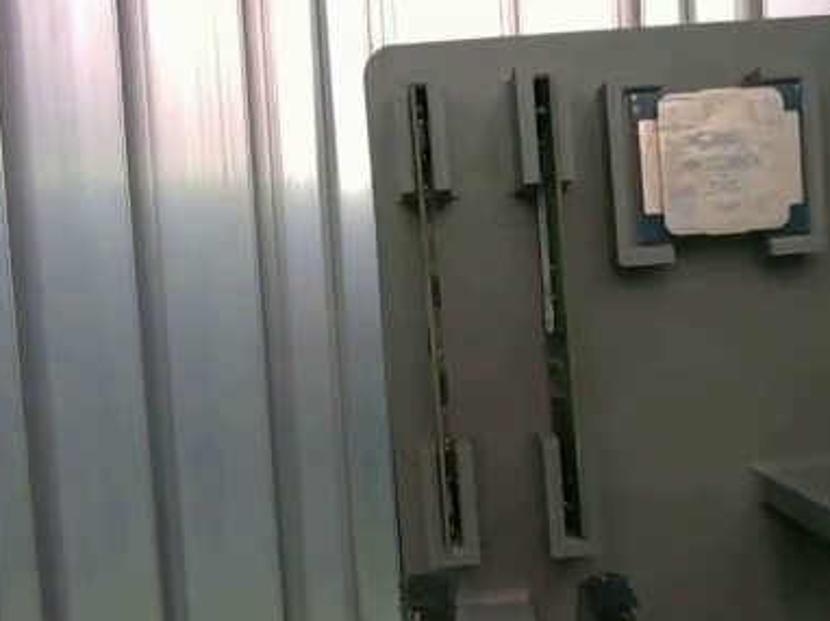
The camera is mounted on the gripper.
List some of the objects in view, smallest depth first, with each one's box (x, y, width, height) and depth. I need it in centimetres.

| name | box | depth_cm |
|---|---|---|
| gray plastic holder | [393, 83, 59, 119] | 24.7 |
| gray plastic holder | [419, 441, 61, 128] | 25.4 |
| gray plastic holder | [602, 61, 226, 208] | 26.1 |

